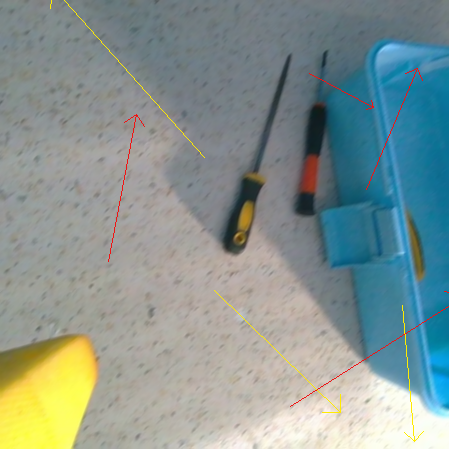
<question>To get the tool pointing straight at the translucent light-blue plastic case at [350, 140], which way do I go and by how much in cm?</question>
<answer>right 5.7 cm; up 0.2 cm</answer>
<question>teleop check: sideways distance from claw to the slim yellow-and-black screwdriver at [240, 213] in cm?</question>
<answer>left 2.5 cm</answer>
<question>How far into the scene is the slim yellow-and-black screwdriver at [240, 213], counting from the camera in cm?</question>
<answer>around 26.1 cm</answer>
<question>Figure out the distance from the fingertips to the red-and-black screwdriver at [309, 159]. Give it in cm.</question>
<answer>around 22.1 cm</answer>
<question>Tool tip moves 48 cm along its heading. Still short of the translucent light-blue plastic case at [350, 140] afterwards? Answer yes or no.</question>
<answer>no</answer>
